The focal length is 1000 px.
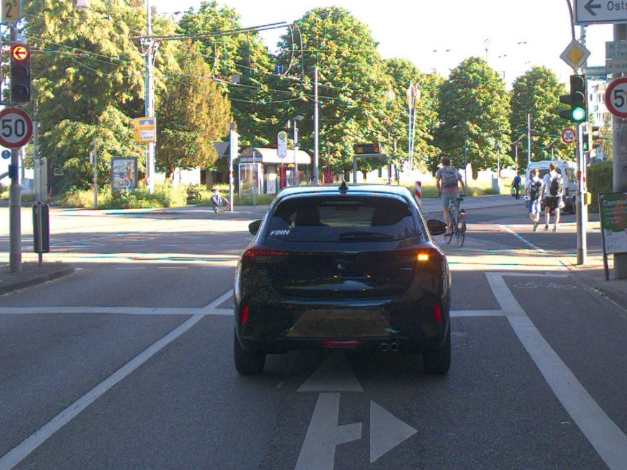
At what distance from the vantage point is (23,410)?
6.78 meters

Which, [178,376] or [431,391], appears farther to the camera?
[178,376]

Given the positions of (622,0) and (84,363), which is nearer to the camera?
(84,363)

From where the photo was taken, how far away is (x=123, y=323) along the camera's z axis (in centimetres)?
1075

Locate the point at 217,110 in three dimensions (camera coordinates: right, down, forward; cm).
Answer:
(-580, -720, 6102)

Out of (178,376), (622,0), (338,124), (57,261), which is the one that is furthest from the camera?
(338,124)

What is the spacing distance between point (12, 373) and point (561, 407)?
4270 millimetres

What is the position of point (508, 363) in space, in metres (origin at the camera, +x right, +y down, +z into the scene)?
(1.61, 1.01, 8.25)

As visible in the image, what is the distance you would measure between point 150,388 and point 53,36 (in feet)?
169

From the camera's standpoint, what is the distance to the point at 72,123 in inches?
2251

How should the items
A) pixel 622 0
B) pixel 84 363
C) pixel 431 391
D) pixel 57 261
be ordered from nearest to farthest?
pixel 431 391
pixel 84 363
pixel 622 0
pixel 57 261

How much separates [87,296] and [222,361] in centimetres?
503

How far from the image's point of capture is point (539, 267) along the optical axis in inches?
680

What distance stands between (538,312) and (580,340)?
78.5 inches

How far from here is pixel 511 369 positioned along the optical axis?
26.2 ft

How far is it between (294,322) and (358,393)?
0.66 m

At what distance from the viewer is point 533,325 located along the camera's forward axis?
10.3 m

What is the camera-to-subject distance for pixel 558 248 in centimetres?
2158

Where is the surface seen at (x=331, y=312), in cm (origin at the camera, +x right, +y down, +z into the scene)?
(13, 53, 722)

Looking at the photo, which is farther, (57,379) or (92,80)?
(92,80)

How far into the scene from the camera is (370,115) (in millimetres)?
74008

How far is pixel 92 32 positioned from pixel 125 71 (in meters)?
2.66

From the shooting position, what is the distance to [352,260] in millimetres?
7266
